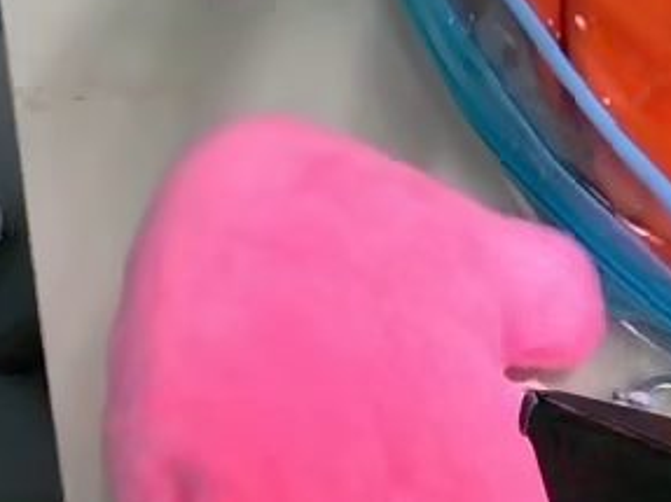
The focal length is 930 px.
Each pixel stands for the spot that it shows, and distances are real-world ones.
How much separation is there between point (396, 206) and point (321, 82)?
0.076 m

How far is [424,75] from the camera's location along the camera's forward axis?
0.226 m

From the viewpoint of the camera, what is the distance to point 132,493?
0.446 ft

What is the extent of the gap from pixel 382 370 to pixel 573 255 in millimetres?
49

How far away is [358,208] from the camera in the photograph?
0.162 m

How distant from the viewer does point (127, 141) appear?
229mm

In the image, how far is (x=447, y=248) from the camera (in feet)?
0.542

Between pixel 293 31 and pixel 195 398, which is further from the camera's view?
pixel 293 31

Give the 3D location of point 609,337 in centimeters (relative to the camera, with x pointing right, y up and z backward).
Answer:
(5.3, -1.7, -19.0)

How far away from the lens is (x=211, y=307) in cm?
14.7

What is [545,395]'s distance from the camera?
0.106 metres

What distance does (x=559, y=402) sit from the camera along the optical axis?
0.335 feet

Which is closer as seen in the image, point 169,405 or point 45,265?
point 169,405

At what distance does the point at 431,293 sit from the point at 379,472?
0.033 m

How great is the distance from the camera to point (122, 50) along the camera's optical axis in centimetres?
24.7

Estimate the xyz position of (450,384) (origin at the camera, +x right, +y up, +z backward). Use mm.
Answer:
(18, -22, -154)

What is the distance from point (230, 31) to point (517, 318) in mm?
119

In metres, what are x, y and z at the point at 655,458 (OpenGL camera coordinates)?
(0.027, -0.018, -0.082)

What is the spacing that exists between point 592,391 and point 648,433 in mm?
104

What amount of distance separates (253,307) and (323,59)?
104 mm

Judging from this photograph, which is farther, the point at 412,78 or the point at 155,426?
the point at 412,78
